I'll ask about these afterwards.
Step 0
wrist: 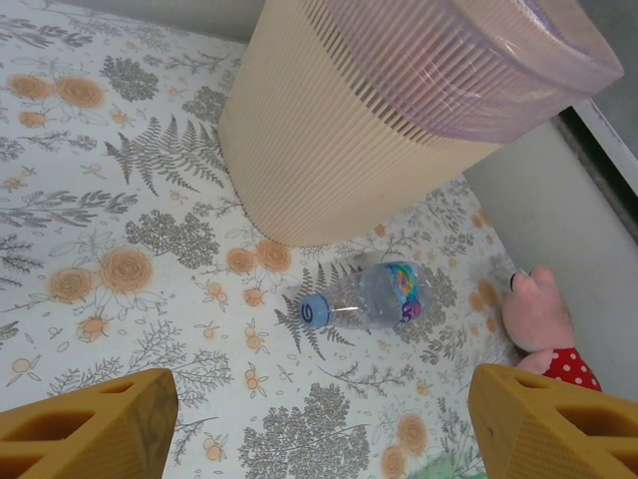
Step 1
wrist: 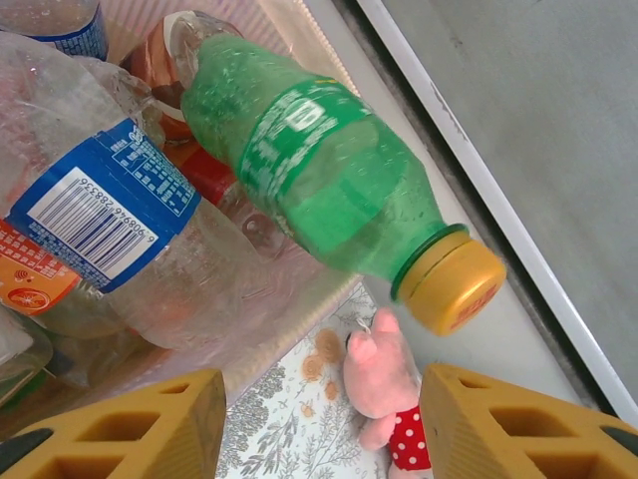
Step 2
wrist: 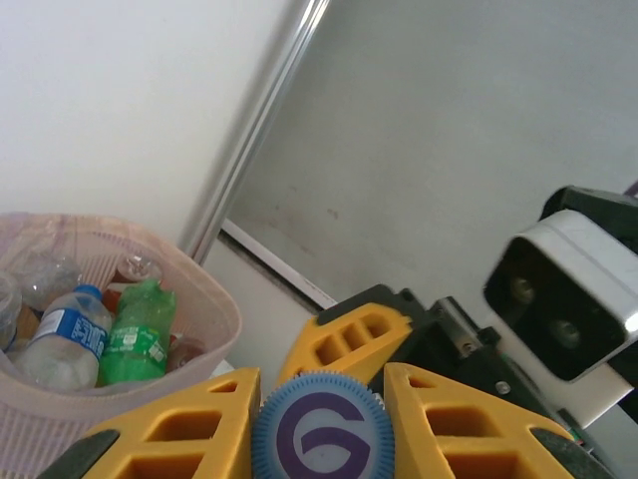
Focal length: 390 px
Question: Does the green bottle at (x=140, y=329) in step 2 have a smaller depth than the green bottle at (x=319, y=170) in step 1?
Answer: Nope

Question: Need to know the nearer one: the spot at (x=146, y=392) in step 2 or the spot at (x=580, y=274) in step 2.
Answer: spot at (x=580, y=274) in step 2

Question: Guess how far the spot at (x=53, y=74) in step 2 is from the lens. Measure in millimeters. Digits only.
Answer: 504

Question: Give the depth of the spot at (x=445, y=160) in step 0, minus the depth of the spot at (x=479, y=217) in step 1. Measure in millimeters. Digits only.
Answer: -276

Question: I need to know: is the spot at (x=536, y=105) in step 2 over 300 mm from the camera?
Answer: Yep

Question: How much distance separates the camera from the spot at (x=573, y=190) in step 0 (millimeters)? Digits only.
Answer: 723

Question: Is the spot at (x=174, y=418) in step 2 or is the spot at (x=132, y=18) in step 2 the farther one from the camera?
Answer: spot at (x=132, y=18) in step 2

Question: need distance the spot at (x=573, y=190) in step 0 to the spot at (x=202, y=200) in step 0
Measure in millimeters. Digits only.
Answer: 677

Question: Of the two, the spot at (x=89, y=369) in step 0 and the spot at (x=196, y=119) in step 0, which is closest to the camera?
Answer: spot at (x=89, y=369) in step 0

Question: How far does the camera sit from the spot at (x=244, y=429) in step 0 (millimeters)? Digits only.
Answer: 322

